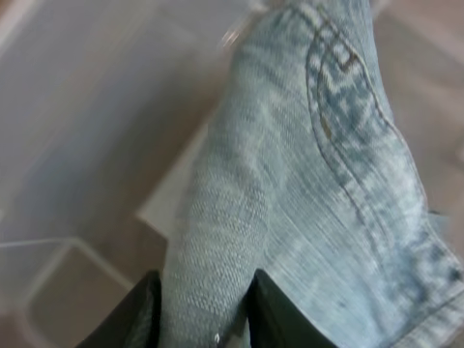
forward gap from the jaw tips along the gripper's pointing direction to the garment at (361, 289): 0.07 m
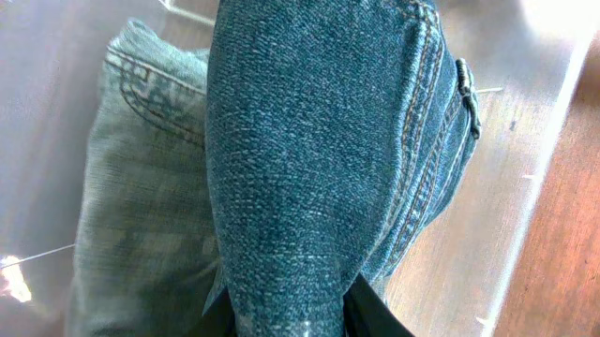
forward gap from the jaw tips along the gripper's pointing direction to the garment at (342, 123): 0.01 m
